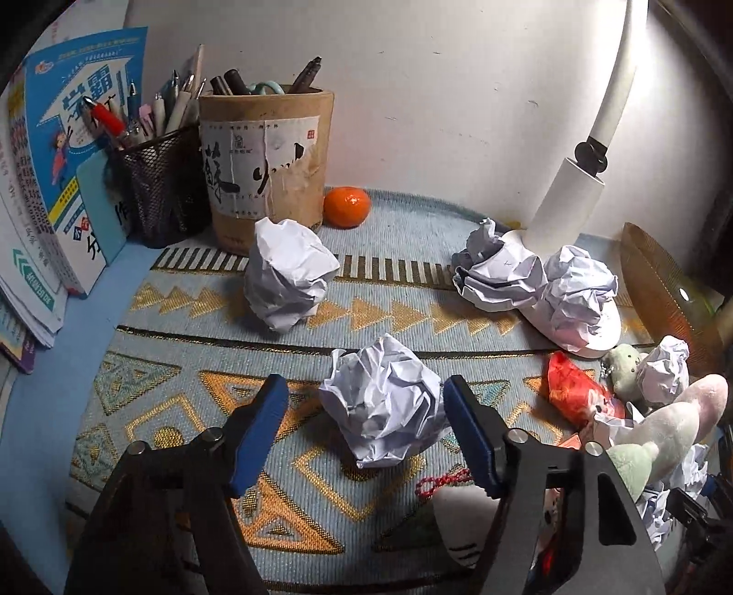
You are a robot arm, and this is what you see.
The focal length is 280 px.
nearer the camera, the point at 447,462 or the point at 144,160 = point at 447,462
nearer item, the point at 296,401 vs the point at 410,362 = point at 410,362
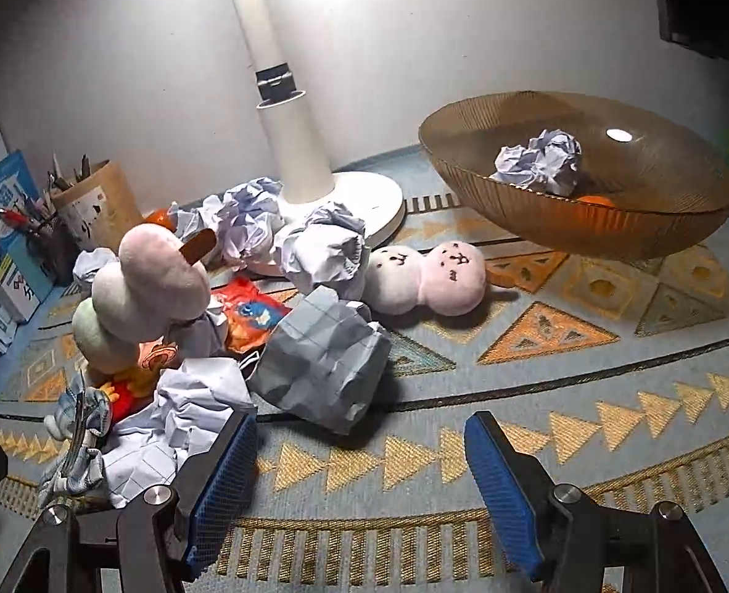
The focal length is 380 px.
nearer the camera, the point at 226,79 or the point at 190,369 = point at 190,369
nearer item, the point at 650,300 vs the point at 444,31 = point at 650,300
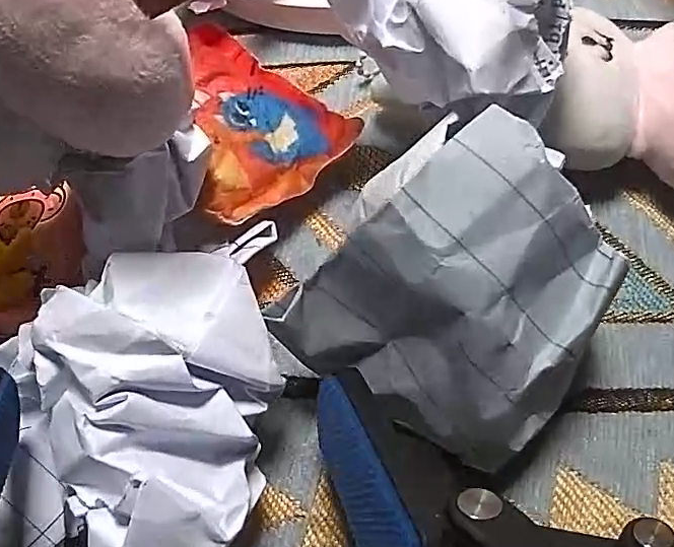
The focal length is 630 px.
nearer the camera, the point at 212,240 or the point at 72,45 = point at 72,45
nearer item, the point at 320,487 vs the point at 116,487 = point at 116,487
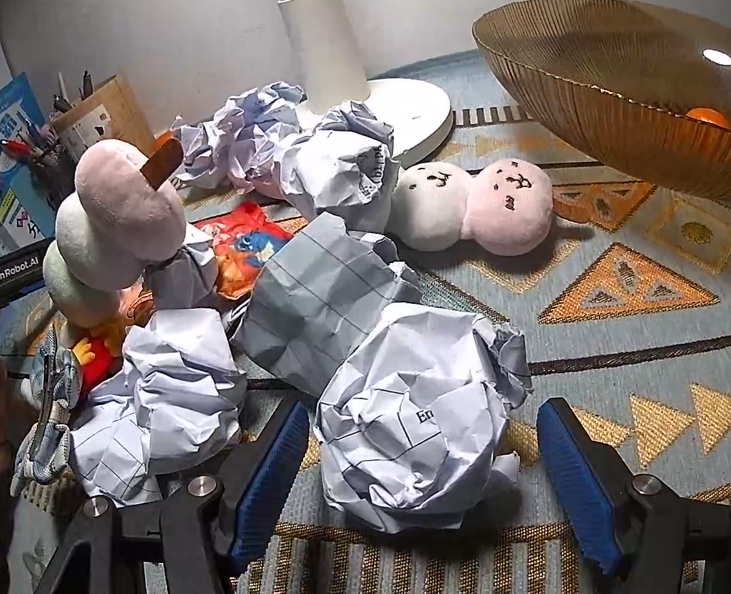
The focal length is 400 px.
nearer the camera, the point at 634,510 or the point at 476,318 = point at 634,510
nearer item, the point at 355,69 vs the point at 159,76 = point at 355,69
